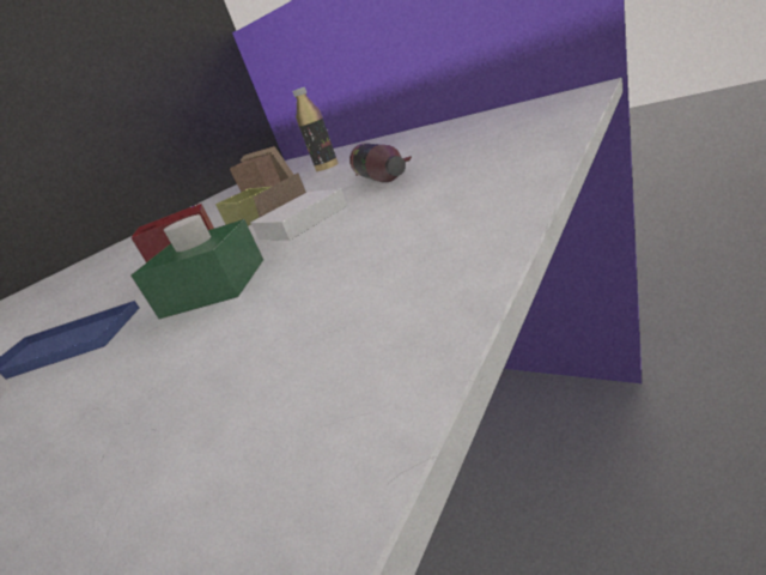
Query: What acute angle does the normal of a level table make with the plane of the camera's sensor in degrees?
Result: 26 degrees.
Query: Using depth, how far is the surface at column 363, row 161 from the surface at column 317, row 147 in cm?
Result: 34 cm.
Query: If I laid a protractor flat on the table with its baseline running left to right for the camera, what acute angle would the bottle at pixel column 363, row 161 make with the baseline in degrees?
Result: 68 degrees.
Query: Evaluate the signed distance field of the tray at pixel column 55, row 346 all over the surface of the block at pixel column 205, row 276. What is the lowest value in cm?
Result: 5 cm.
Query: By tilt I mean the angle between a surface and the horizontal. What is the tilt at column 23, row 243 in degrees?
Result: 90 degrees.
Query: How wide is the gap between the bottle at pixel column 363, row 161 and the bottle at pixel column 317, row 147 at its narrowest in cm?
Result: 26 cm.
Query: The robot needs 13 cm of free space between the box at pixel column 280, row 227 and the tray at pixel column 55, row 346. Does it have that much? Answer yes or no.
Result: Yes.
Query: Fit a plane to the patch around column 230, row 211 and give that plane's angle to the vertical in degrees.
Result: 0 degrees.
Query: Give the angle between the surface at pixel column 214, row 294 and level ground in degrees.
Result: 90 degrees.
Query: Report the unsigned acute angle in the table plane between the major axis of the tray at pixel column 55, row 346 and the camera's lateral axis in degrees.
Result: 6 degrees.
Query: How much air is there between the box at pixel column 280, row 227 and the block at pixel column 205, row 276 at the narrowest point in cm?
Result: 6 cm.
